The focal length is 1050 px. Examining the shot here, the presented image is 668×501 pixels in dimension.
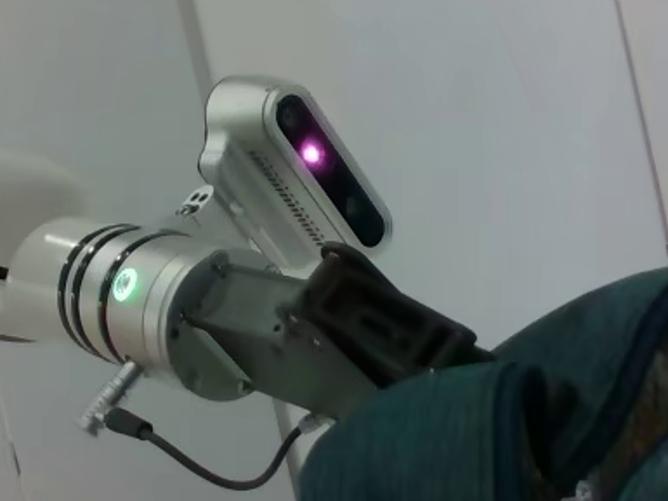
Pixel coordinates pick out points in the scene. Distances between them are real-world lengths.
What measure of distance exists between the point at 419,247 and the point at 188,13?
0.655 metres

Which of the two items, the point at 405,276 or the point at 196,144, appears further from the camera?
the point at 196,144

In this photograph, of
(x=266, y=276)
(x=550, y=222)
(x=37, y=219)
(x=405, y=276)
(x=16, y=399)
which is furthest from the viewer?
(x=16, y=399)

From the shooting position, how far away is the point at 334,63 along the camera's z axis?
107.8cm

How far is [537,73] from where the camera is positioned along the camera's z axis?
797 millimetres

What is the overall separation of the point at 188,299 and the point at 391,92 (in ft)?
2.003

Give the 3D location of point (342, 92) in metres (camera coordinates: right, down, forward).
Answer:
(0.008, -0.159, 1.075)

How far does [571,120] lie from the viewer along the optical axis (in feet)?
2.544

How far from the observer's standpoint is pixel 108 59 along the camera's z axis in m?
1.486

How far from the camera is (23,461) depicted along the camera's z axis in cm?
144.7

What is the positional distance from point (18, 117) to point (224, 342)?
114.4cm

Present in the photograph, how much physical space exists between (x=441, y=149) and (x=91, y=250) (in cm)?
51.7

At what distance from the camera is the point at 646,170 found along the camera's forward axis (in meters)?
0.723

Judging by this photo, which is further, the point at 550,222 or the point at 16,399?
the point at 16,399

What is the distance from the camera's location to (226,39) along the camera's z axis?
133.8 centimetres

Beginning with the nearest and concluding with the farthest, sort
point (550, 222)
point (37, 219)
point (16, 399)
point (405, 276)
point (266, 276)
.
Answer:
1. point (266, 276)
2. point (37, 219)
3. point (550, 222)
4. point (405, 276)
5. point (16, 399)

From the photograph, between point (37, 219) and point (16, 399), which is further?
point (16, 399)

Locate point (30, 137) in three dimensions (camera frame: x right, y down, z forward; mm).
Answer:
(-423, -157, 1458)

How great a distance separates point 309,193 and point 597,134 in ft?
1.141

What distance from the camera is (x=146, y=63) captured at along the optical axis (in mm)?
1500

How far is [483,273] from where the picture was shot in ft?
3.017

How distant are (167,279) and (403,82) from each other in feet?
1.931

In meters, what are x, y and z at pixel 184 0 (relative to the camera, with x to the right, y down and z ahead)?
(-0.211, -0.351, 1.497)
